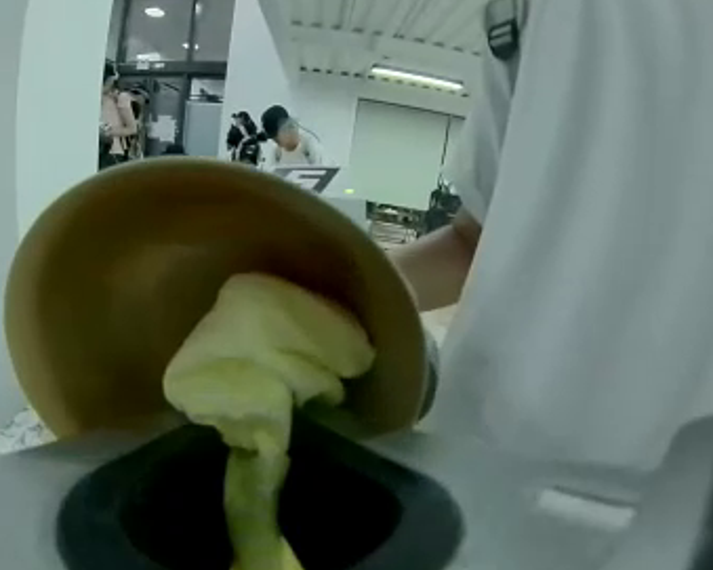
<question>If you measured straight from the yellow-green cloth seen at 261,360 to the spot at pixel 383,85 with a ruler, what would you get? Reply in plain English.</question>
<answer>~5.30 metres</answer>
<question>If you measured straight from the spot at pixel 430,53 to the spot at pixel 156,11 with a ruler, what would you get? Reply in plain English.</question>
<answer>~4.63 metres</answer>
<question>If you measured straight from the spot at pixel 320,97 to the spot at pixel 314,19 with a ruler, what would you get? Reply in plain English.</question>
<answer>~1.63 metres</answer>
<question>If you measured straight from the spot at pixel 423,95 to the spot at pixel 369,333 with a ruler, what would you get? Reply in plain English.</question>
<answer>~5.40 metres</answer>
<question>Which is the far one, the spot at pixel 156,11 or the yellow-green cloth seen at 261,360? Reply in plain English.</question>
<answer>Looks like the spot at pixel 156,11.</answer>
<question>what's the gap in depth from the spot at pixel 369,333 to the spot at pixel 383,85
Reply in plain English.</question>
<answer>Approximately 4.30 metres.</answer>
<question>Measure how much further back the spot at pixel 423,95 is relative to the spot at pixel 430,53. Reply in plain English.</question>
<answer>That's about 1.09 metres.</answer>
